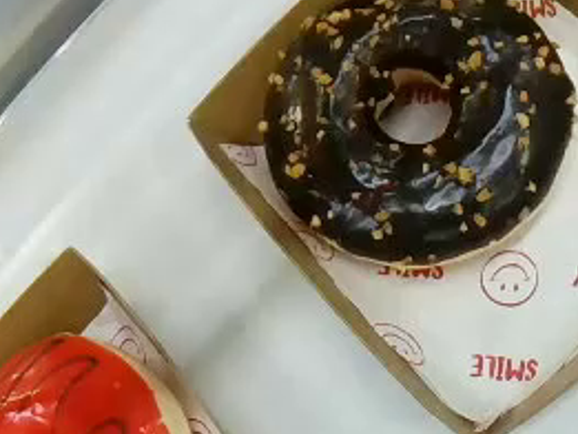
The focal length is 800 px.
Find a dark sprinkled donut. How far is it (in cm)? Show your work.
Location: (395, 202)
Opposite edges: (274, 181), (558, 56)
Size in the image = √((558 - 274)² + (181 - 56)²) = 310 px
Physical size ≈ 9.2 cm
Distance from the camera = focal length × physical size / size in the image = 800 × 9.2 / 310 = 23.7 cm
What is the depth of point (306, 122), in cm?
23.1
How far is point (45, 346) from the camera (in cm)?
24.5
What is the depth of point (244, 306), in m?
0.263
